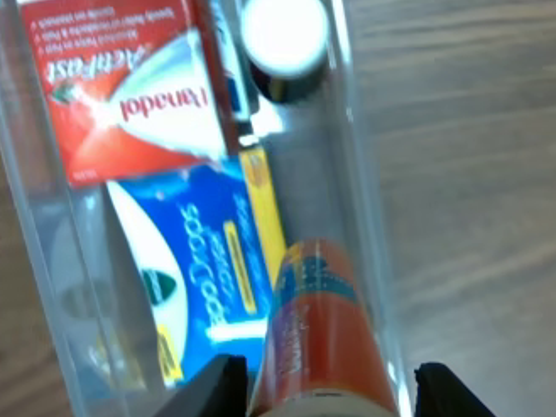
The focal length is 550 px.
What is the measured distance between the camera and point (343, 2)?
28.4cm

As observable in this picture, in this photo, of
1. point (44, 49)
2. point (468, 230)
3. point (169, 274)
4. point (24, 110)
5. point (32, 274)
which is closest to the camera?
point (44, 49)

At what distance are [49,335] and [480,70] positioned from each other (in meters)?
0.286

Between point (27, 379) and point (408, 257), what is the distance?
9.18 inches

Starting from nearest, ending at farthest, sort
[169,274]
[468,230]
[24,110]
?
[24,110], [169,274], [468,230]

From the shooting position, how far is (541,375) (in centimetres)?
31.8

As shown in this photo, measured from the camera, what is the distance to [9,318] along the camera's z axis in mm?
331

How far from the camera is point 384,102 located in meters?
0.293

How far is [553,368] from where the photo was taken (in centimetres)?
31.7

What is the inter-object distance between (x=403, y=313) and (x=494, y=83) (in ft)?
0.457

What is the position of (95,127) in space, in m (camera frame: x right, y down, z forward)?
(-0.075, -0.034, 0.234)

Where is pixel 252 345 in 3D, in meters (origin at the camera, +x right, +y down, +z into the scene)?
(-0.012, 0.070, 0.286)

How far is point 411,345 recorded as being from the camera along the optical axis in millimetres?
319

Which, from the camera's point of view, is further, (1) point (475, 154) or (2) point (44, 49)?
(1) point (475, 154)

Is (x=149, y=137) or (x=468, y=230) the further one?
(x=468, y=230)

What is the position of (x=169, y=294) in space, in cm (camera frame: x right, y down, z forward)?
(-5.3, 4.3, 28.2)

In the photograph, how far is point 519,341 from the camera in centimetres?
31.5

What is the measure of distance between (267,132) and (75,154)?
0.102 m

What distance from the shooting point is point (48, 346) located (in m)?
0.333

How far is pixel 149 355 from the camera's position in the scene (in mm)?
331

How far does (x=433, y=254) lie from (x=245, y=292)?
0.109 meters

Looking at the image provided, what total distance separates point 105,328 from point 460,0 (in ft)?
0.881

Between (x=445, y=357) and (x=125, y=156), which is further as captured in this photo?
(x=445, y=357)
